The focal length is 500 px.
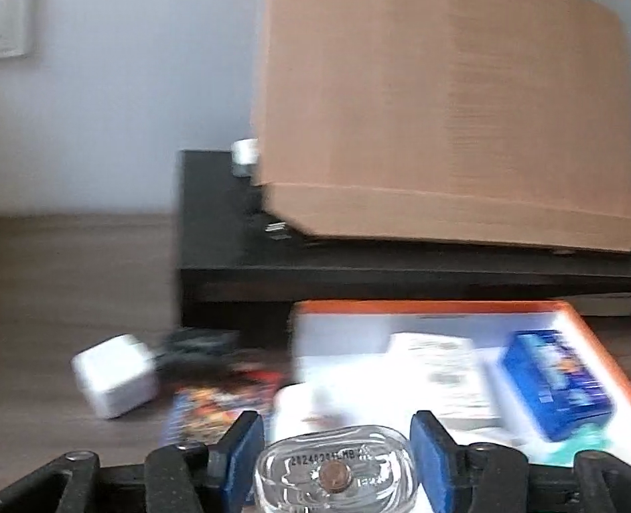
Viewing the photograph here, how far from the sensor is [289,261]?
1.072 feet

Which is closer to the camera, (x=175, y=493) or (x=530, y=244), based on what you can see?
(x=175, y=493)

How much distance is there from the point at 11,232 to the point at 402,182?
376mm

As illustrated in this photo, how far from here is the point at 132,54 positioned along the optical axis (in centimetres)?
42.4

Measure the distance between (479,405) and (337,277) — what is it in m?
0.127

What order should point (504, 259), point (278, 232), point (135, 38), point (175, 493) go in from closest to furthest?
point (175, 493), point (278, 232), point (504, 259), point (135, 38)

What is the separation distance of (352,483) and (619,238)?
16.57 inches

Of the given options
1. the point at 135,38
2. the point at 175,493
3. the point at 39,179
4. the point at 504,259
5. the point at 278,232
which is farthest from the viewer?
the point at 39,179

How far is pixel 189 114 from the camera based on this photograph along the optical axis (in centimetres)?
46.7

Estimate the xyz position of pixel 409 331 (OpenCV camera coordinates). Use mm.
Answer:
(70, 55, 367)

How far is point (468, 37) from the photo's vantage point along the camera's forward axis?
392mm

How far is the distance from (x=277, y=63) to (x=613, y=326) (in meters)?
0.422

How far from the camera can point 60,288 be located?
1.253 feet

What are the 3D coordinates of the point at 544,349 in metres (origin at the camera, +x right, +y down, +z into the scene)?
(0.178, 0.070, 0.356)

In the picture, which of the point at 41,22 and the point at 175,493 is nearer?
the point at 175,493

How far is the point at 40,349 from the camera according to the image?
1.060 feet

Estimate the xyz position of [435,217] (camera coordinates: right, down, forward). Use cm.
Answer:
(8.8, -2.9, 36.3)

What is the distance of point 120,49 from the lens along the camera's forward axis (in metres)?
0.418

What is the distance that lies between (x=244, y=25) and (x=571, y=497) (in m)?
0.456

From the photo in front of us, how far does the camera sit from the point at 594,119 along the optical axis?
432mm

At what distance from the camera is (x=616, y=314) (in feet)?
1.559

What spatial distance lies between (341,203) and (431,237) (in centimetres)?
7.3

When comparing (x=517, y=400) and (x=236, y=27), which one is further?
(x=236, y=27)
